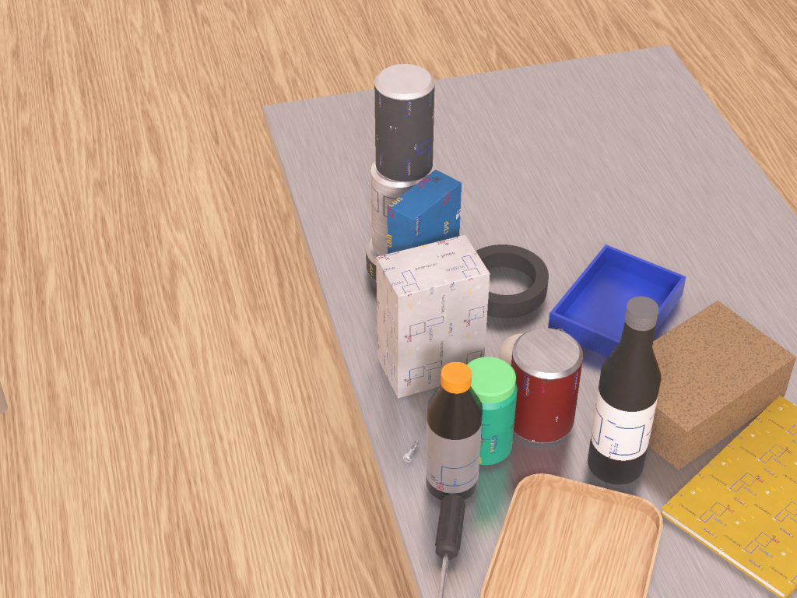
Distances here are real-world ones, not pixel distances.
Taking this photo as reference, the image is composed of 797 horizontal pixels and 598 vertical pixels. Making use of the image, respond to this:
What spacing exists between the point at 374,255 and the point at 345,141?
28.0 centimetres

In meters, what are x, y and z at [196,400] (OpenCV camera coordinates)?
(-0.364, 0.183, 2.418)

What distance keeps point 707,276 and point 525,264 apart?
0.225 meters

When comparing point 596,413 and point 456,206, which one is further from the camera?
point 456,206

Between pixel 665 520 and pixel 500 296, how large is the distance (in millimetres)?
347

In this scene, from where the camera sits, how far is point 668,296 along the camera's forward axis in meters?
1.581

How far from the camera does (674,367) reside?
4.758 feet

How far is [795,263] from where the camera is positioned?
5.471ft

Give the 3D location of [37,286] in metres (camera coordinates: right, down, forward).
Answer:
(-0.709, -0.025, 2.636)

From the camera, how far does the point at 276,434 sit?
92.89 inches

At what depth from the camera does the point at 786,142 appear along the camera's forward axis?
117.15 inches

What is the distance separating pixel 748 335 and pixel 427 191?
0.389 m

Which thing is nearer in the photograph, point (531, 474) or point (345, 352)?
point (531, 474)

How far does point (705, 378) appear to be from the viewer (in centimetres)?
143.8

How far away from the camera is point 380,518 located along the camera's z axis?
2227 mm

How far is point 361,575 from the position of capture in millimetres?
2147

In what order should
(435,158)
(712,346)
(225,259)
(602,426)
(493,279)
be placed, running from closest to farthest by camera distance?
(602,426) → (712,346) → (493,279) → (435,158) → (225,259)

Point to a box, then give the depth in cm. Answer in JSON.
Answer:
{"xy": [713, 381], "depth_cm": 143.5}
